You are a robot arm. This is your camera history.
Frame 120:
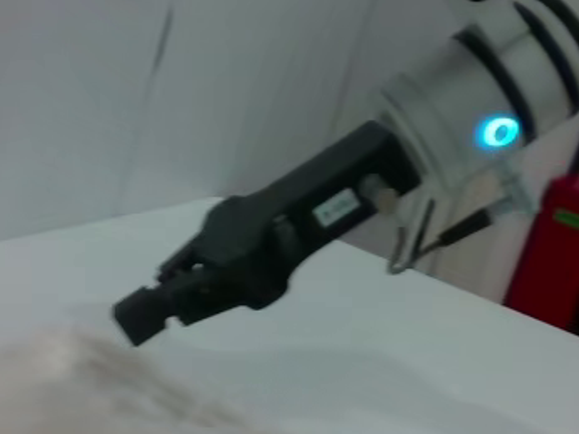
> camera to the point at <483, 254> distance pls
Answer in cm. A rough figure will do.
265 centimetres
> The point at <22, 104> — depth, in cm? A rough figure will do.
60 centimetres
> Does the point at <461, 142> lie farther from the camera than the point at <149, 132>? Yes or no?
no
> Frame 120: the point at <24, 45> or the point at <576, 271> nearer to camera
the point at <24, 45>
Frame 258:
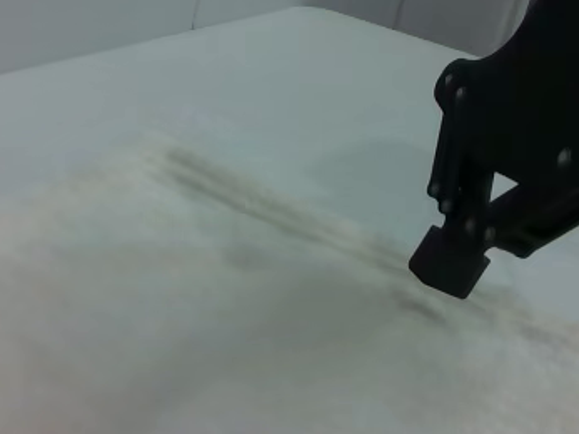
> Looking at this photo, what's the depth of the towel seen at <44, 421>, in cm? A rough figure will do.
28 centimetres
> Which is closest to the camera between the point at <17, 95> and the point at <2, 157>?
the point at <2, 157>
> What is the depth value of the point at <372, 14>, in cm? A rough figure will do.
97 centimetres
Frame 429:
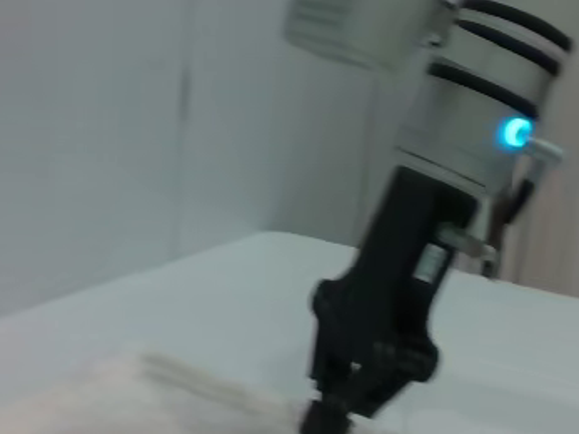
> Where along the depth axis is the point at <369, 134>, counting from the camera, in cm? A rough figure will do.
118 centimetres
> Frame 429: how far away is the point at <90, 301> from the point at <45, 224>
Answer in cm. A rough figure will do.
7 centimetres
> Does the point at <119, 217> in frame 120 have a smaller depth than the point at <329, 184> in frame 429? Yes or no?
yes
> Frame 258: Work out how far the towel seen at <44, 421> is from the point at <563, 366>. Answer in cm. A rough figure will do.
19 centimetres
